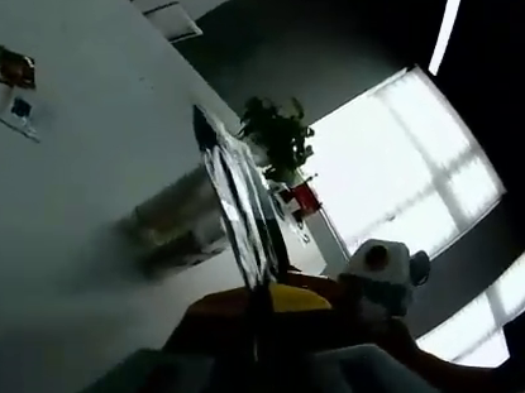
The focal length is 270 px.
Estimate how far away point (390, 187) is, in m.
2.318
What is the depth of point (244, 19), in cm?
324.3
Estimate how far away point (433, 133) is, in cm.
228.4
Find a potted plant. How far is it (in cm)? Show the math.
Location: (278, 133)
Endpoints: (274, 180), (277, 106)
Apparent size = sqrt((277 - 274)^2 + (180 - 106)^2) = 74 px
True size: about 31.9 cm
Distance from the camera = focal length * true size / apparent size = 270 * 31.9 / 74 = 116.4 cm
